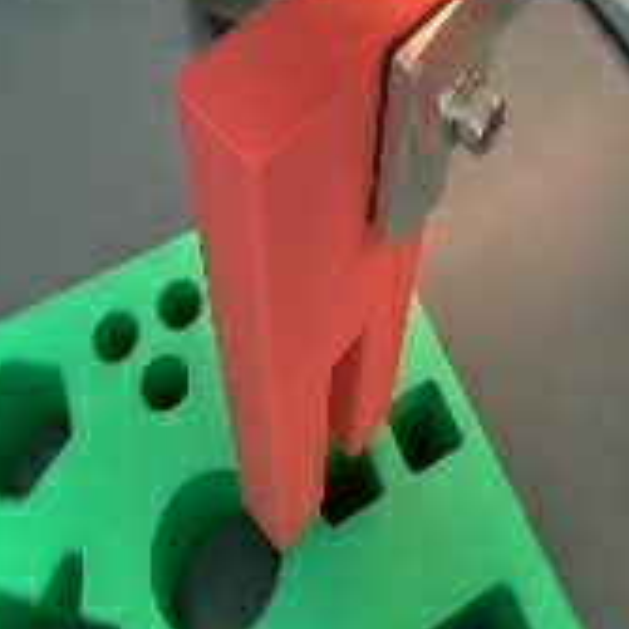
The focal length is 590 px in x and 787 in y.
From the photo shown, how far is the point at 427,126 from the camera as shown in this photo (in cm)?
11.8

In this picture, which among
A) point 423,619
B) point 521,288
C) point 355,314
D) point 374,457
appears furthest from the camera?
point 521,288

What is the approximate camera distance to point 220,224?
12.3 centimetres

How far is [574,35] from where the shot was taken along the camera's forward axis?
42.8 cm

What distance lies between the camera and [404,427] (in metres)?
0.287

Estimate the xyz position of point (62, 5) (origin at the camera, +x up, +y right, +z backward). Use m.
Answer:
(0.178, -0.194, -0.444)

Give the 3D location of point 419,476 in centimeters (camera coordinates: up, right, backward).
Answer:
(-5.1, 4.4, -24.9)

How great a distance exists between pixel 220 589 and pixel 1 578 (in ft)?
0.302

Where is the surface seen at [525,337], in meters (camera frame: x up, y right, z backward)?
(-0.009, 0.118, -0.330)

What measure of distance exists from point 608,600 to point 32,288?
1.080 ft

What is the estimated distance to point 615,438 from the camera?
306 mm

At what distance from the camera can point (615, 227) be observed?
1.176 ft

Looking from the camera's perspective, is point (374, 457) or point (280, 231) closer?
point (280, 231)

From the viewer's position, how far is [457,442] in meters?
0.262

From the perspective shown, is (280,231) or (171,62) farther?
(171,62)

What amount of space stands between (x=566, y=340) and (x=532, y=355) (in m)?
0.022

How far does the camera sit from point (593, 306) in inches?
13.27

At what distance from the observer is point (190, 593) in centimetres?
27.7

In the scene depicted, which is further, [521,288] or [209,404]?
[521,288]

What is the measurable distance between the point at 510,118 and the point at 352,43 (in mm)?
314

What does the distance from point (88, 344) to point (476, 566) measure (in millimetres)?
184

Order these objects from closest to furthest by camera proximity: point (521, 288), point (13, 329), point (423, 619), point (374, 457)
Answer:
point (423, 619), point (374, 457), point (13, 329), point (521, 288)

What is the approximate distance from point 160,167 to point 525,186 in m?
0.235
